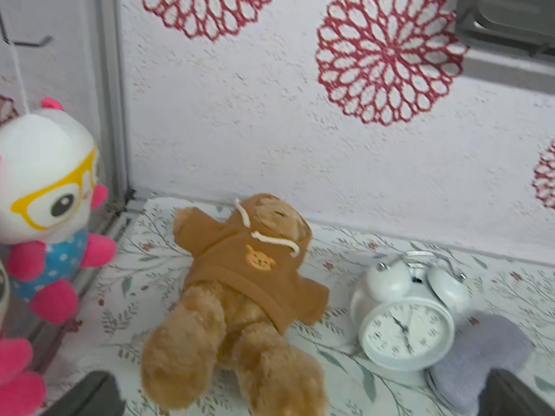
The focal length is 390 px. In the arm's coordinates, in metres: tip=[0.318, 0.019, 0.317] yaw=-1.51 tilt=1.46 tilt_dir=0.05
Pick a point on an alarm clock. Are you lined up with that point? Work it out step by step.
Alarm clock: at (409, 303)
Spot straight below the gripper: below the picture
Offset right in the picture ≈ 0.142 m
Offset up in the picture ≈ 0.213 m
Picture right, in the arm's axes = (cos(yaw), sin(yaw)) = (cos(-1.51), sin(-1.51)) = (0.061, -0.998)
Picture up, in the arm's axes = (-sin(yaw), cos(yaw)) = (0.998, 0.061)
Move = offset right * picture right + offset up * picture up = 0.142 * (0.061, -0.998) + 0.213 * (0.998, 0.061) = (0.221, -0.129) m
Target = tip + move = (0.318, 0.019) + (0.221, -0.129) = (0.539, -0.110) m
Length of the move = sqrt(0.221^2 + (-0.129)^2) = 0.256 m
Lined up (within 0.02 m)? 0.256 >= 0.02, so no
